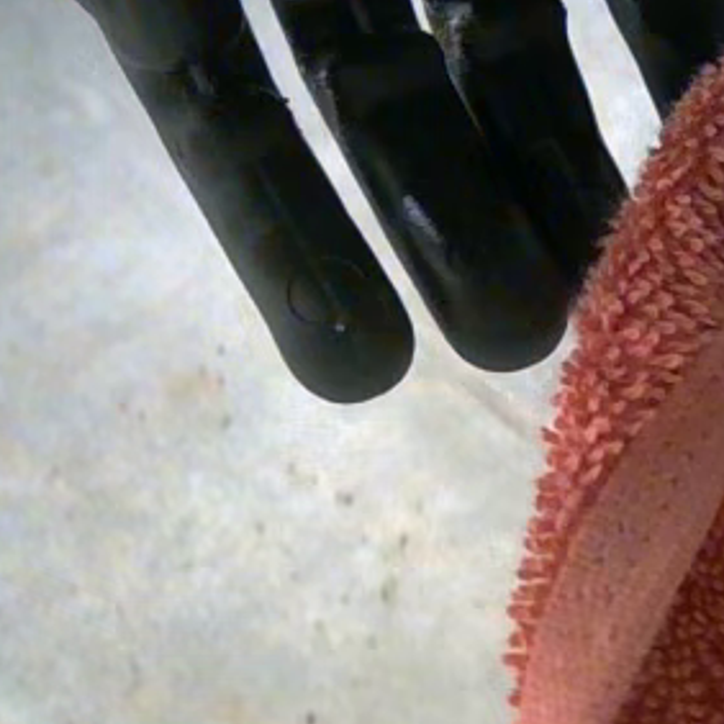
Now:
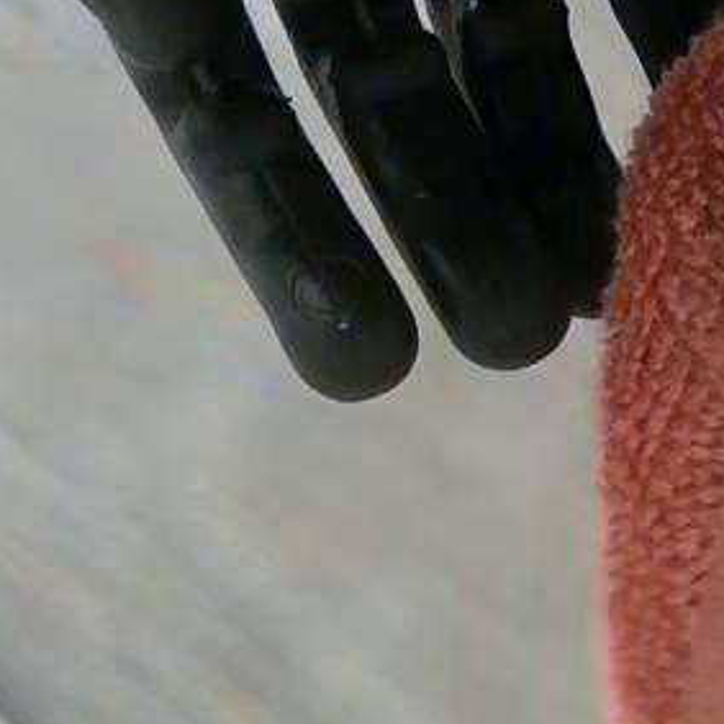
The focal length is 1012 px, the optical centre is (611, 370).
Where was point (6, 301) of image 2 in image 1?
out of view
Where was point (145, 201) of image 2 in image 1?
out of view
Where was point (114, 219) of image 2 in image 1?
out of view
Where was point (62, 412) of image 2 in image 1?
out of view
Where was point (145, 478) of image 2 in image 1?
out of view
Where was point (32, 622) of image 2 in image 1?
out of view
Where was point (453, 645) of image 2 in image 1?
out of view
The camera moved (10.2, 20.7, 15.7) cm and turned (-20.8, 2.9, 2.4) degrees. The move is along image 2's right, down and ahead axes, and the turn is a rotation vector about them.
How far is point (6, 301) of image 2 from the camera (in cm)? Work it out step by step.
Same point in image 1: out of view, so can't triangulate
Depth by eye ~ 56.5 cm
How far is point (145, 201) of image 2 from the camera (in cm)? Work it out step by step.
Same point in image 1: out of view, so can't triangulate
Depth by eye ~ 57.1 cm
